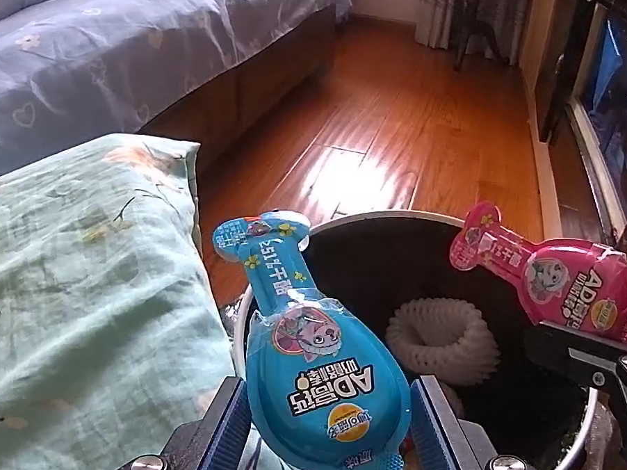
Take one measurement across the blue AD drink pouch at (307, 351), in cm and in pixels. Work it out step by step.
Physical size ≈ 3.9 cm
Opposite edges: (245, 365), (376, 337)
Size in the image = √((376 − 245)² + (365 − 337)²) = 134 px
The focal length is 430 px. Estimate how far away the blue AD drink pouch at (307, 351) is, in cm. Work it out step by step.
Distance = focal length × physical size ÷ size in the image = 430 × 3.9 ÷ 134 = 12.5 cm
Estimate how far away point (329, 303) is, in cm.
13.3
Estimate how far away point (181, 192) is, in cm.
33.2
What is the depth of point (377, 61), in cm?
177.1
